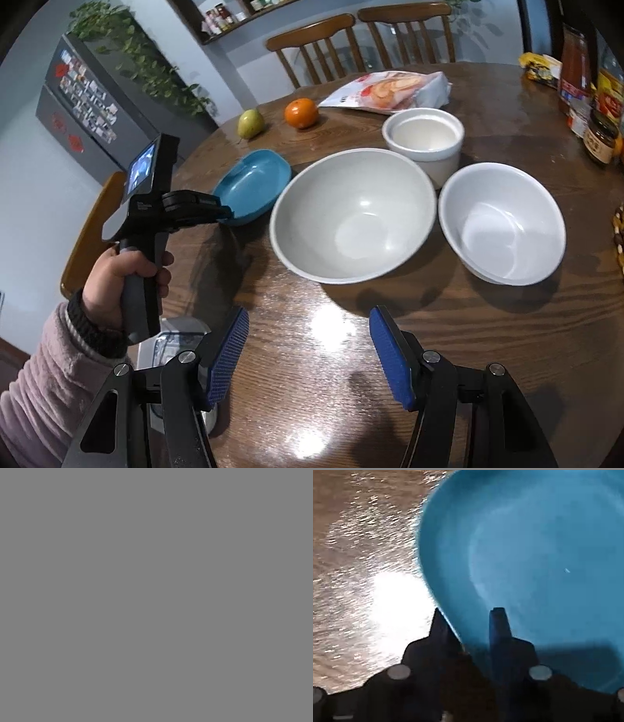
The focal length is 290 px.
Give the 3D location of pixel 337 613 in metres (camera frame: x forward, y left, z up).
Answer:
(0.136, 0.066, -0.011)

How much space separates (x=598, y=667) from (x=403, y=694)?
0.300 feet

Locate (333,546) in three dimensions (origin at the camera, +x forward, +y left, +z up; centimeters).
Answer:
(14.3, 7.3, 2.4)

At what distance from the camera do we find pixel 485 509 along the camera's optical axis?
0.455 feet

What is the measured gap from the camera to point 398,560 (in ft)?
0.470

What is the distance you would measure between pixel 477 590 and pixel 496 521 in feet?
0.118

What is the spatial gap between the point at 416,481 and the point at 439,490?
0.036 metres

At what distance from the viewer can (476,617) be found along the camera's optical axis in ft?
0.434

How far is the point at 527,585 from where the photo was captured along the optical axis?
5.34 inches

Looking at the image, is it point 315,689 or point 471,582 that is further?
point 471,582

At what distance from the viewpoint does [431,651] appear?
97mm

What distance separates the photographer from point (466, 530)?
138mm

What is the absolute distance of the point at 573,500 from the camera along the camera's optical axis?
0.454ft

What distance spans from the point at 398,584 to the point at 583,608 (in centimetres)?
9.1

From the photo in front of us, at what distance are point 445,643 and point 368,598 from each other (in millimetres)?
56

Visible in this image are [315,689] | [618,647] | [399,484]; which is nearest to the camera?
[315,689]

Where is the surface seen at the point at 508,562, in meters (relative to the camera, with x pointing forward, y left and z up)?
(0.138, -0.019, 0.016)

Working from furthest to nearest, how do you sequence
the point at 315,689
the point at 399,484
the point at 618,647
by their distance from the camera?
the point at 399,484, the point at 618,647, the point at 315,689

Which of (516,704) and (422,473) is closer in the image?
(516,704)

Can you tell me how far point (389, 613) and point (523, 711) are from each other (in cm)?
8.5

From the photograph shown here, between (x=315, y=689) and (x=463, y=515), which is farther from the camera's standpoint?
(x=463, y=515)

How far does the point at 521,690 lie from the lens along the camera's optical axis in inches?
3.12

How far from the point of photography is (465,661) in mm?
134
